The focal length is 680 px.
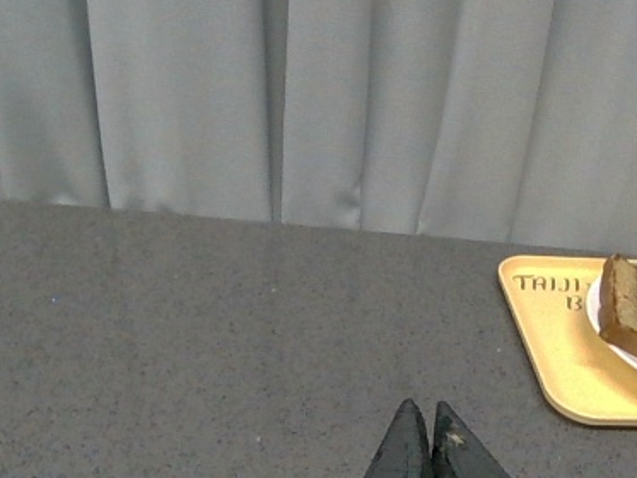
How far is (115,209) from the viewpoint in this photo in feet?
2.532

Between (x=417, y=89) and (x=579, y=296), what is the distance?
248 millimetres

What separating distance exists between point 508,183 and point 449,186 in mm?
58

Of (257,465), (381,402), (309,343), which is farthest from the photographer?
(309,343)

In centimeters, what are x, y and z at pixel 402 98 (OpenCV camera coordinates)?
(8.0, -13.3, 65.8)

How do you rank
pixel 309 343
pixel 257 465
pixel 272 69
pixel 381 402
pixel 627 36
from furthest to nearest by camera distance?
pixel 272 69 → pixel 627 36 → pixel 309 343 → pixel 381 402 → pixel 257 465

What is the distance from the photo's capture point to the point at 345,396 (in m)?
0.497

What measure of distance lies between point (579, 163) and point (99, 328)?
0.473 meters

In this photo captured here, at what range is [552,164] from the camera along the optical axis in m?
0.672

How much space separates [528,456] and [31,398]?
1.150 feet

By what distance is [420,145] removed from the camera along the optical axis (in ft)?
2.228

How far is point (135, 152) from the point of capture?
72.1 cm

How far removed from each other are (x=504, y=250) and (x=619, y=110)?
176mm

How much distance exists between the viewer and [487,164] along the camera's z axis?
0.673 m

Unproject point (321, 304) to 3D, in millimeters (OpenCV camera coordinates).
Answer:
(3, 59, 608)

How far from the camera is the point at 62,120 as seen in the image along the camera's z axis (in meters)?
0.721

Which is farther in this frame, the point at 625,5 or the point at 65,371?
the point at 625,5

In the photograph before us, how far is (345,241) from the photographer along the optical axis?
28.33 inches

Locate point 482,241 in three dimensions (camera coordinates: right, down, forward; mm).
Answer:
(176, 3, 727)

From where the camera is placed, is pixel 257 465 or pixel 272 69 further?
pixel 272 69

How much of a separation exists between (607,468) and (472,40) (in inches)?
14.93

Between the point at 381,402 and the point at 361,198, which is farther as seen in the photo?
the point at 361,198

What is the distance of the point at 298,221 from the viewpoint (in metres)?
0.726
